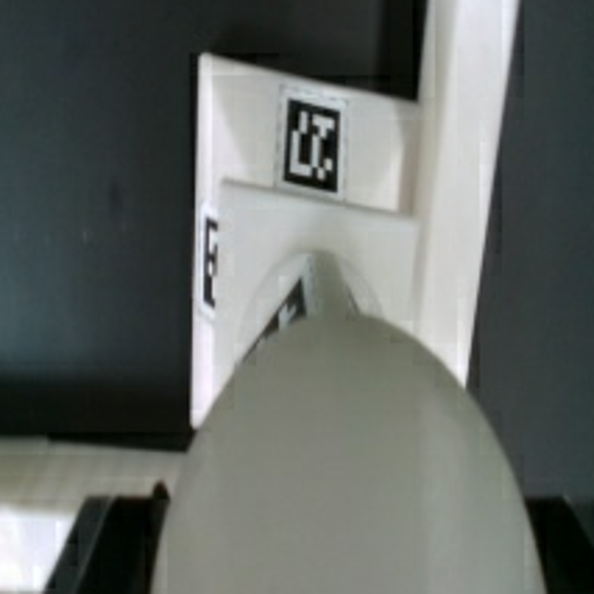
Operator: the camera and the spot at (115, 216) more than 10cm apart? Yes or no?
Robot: yes
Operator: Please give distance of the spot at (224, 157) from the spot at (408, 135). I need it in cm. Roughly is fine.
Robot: roughly 7cm
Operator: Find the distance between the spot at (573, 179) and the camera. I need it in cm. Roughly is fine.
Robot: roughly 19cm
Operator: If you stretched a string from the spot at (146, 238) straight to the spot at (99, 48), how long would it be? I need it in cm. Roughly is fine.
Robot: roughly 4cm
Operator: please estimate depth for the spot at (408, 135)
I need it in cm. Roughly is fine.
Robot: roughly 17cm
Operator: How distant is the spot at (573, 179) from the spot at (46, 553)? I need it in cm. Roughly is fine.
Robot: roughly 23cm
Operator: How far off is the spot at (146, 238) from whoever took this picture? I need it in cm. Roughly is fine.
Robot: roughly 18cm
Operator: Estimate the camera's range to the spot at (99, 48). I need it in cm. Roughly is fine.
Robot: roughly 17cm
